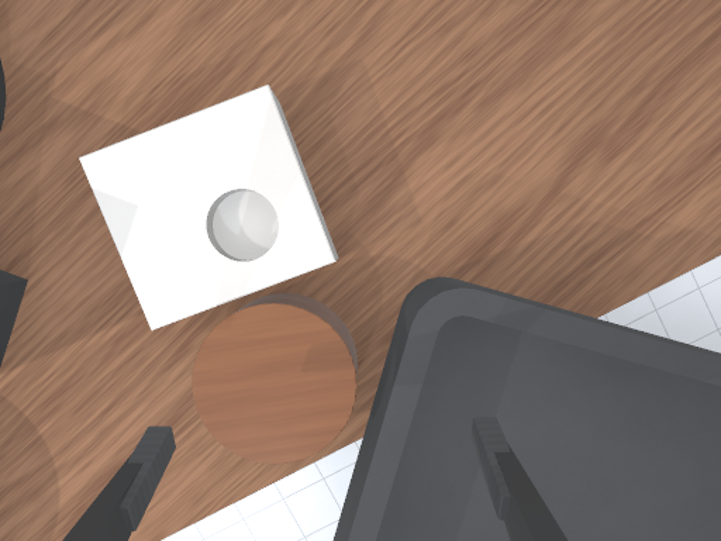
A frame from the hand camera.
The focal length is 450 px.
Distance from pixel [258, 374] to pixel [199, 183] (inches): 2.6
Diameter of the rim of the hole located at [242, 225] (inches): 1.0
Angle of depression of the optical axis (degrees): 85
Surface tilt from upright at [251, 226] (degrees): 90
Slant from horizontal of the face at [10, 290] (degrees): 90
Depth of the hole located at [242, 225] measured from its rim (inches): 0.3
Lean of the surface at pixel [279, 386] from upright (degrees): 90
